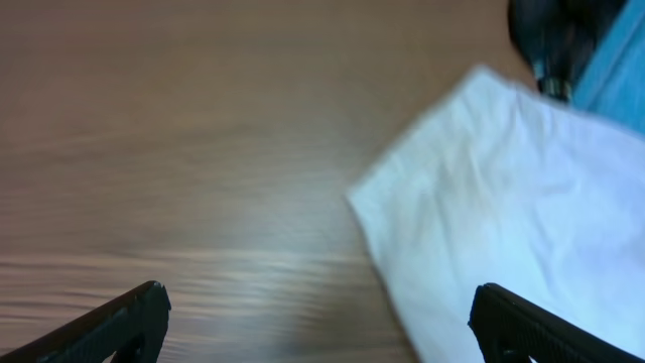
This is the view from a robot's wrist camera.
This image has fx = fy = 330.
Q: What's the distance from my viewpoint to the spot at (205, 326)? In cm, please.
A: 26.2 centimeters
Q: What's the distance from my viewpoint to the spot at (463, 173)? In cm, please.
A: 26.2 centimeters
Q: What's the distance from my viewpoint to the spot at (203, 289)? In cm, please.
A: 26.9 centimeters
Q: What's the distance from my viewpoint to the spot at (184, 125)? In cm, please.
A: 30.3 centimeters
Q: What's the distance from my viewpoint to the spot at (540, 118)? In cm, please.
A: 25.7 centimeters
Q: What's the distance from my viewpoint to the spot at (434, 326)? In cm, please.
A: 26.2 centimeters
